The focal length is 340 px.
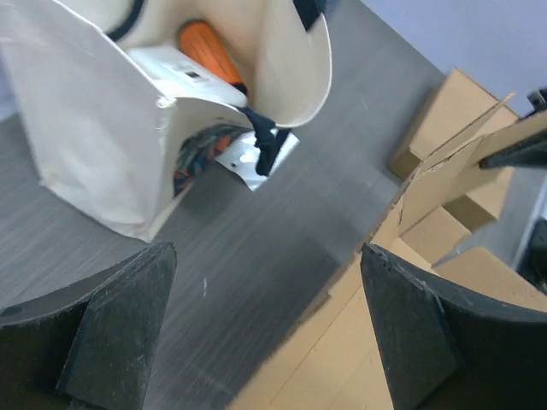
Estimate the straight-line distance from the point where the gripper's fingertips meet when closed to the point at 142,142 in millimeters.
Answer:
156

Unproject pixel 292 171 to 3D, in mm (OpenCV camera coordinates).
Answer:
(28, -55, 516)

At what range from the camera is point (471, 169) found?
0.281 m

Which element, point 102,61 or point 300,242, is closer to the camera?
point 102,61

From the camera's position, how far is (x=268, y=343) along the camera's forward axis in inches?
16.37

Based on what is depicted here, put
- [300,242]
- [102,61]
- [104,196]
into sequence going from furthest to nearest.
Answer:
[300,242] → [104,196] → [102,61]

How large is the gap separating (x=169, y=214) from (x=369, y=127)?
1.243ft

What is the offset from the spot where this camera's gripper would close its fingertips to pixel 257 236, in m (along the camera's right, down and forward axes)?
(-0.019, 0.022, 0.313)

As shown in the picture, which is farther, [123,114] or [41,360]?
[123,114]

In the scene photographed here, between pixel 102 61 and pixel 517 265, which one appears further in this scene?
pixel 517 265

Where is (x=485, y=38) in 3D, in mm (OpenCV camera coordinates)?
(431, -344, 679)

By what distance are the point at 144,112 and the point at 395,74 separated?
593 mm

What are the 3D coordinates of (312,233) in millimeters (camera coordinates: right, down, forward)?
(55, 39, 488)

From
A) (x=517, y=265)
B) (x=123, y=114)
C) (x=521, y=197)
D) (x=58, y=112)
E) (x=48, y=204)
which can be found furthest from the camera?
(x=521, y=197)

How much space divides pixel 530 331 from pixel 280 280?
0.407 meters

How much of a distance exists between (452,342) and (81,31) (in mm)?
252

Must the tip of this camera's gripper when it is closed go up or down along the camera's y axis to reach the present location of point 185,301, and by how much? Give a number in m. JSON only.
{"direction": "down", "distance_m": 0.096}

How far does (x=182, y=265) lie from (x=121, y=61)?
0.877 ft

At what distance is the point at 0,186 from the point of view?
388 mm

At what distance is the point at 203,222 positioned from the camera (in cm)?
44.6

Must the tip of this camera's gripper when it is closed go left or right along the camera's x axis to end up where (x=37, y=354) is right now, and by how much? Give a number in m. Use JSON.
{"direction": "left", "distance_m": 0.040}

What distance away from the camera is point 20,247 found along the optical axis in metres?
0.372

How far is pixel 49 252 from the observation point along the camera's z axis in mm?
379

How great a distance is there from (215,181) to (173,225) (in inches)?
3.40

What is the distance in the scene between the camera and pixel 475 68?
72.5 centimetres

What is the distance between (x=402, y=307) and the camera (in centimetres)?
10.1

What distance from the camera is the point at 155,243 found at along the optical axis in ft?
1.371
